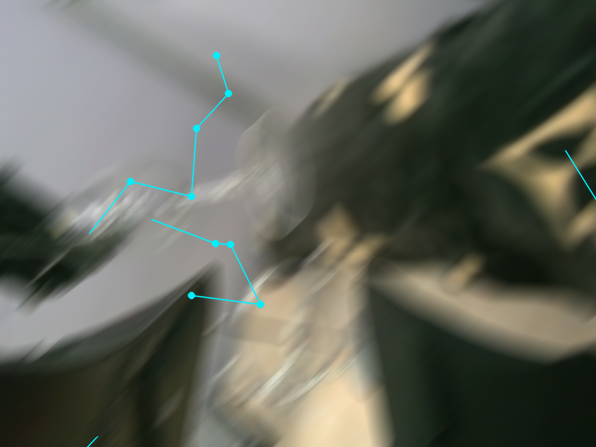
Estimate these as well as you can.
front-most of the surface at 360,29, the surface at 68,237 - The surface at 68,237.
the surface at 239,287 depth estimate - 96.9 cm.
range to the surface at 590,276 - 32.9 cm.
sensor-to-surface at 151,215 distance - 25.7 cm.
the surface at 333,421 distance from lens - 60.5 cm.
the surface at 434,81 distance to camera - 39.0 cm.
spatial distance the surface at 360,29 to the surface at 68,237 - 52.9 cm.
